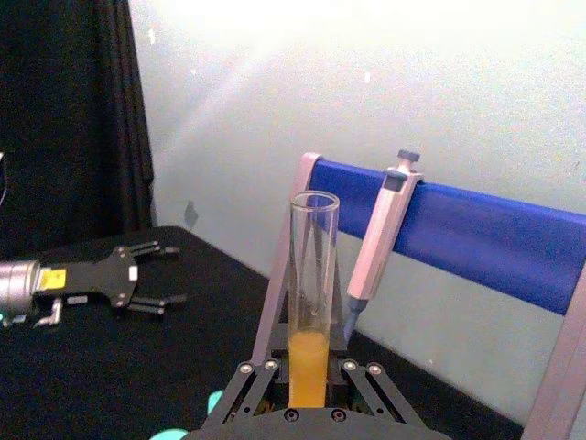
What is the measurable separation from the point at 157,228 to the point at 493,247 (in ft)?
2.595

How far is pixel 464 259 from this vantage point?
0.285 m

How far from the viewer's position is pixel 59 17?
0.815m

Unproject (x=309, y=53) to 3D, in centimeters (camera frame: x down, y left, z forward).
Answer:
(-23.7, -2.6, 51.2)

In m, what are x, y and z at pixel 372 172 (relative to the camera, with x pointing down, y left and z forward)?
(-0.046, -0.080, 0.353)

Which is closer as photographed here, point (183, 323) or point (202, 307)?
point (183, 323)

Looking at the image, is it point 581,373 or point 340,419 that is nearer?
point 340,419

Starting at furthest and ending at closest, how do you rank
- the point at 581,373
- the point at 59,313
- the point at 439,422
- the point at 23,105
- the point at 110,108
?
the point at 110,108, the point at 23,105, the point at 439,422, the point at 59,313, the point at 581,373

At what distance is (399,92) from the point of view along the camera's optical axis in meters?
0.425

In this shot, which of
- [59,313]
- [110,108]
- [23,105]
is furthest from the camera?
[110,108]

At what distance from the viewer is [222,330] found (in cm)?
52.6

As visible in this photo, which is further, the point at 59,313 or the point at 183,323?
the point at 183,323

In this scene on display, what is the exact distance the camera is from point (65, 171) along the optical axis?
888mm

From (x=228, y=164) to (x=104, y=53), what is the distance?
0.482 m

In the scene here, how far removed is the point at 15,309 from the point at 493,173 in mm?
501

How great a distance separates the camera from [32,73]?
31.68 inches

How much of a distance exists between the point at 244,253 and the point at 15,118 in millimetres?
606

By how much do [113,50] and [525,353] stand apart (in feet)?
3.313

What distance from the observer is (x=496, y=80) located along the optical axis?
349mm

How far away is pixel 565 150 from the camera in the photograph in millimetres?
322

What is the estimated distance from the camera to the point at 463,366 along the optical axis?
433 millimetres

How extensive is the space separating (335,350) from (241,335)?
40.5 cm

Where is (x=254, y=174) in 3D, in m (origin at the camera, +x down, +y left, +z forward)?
(-0.084, 0.067, 0.664)
